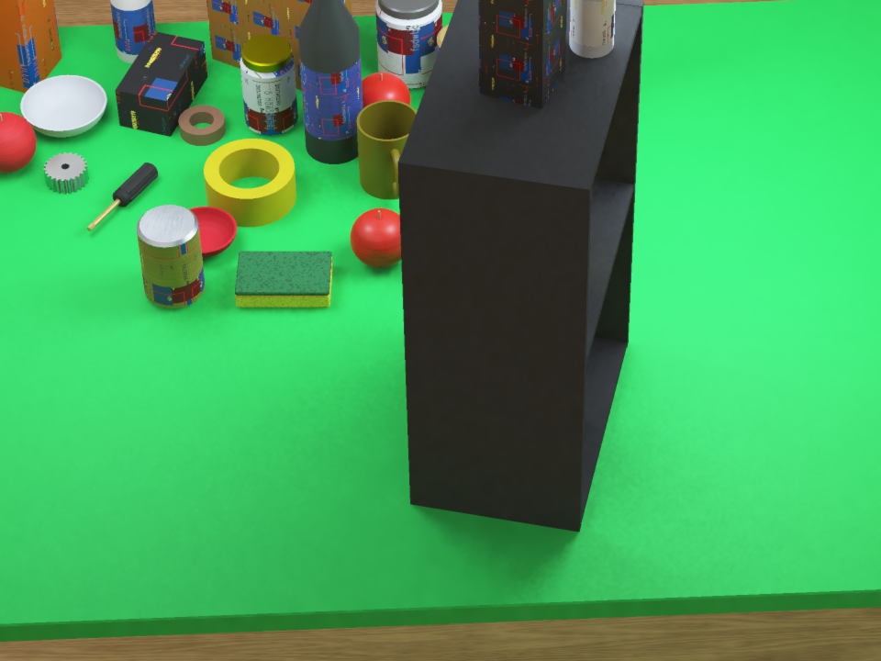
If I drew a straight line from the can at (x=171, y=256) to pixel (x=299, y=84), how long would it be (metres)? Round it. Return JSON.
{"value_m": 0.4}
distance from camera to the sponge at (x=284, y=279) (metres)? Round it. Return JSON.
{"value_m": 3.3}
What is the direct line distance between the gear at (x=66, y=173) and the sponge at (x=284, y=279) (metres)? Round it. Return JSON.
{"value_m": 0.3}
please estimate depth for the can at (x=171, y=256)
I need it in metres. Round it. Return JSON.
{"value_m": 3.2}
